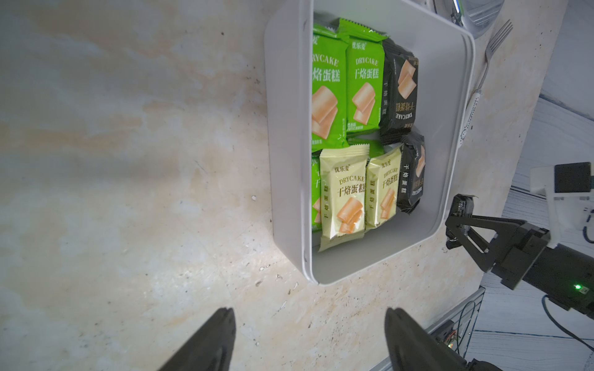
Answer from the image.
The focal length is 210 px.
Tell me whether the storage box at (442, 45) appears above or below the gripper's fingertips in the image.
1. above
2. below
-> 1. above
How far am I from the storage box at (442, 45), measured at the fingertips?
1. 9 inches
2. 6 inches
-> 1. 9 inches
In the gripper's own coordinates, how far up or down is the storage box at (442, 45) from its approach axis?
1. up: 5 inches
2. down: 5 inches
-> 1. up: 5 inches
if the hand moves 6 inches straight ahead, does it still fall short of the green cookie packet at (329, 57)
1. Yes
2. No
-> 2. No
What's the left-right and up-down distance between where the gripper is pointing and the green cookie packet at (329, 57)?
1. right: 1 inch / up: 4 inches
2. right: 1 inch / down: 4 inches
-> 1. right: 1 inch / up: 4 inches
